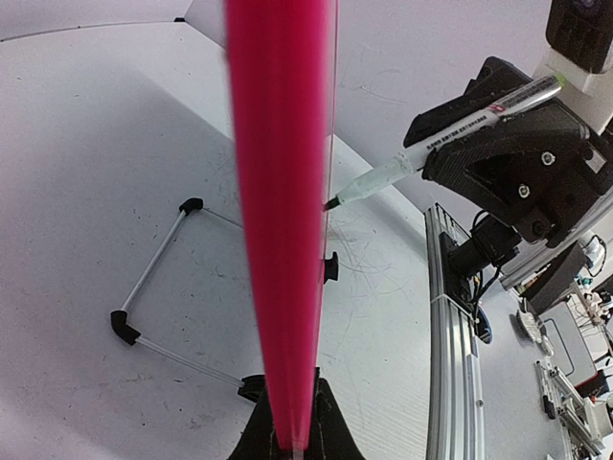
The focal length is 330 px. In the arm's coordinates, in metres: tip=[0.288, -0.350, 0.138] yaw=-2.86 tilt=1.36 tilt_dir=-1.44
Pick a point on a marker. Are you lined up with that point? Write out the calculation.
Marker: at (409, 160)
Going straight down, the gripper lands at: (180, 441)
Gap right in the image ≈ 0.009 m
Gap up in the image ≈ 0.064 m
Image right, in the arm's axes = (cos(yaw), sin(yaw)) = (cos(-2.86), sin(-2.86)) = (-0.961, -0.278)
Image up, in the arm's axes = (-sin(yaw), cos(yaw)) = (0.278, -0.961)
Move = gap right × image right + gap up × image up = 0.009 × (-0.961, -0.278) + 0.064 × (0.278, -0.961) = (0.009, -0.064) m
New position = tip + move = (0.288, -0.350) + (0.009, -0.064) = (0.297, -0.414) m
Distance to move = √(0.009² + (-0.064)²) = 0.065 m
Lined up (within 0.02 m)? 0.065 ≥ 0.02, so no
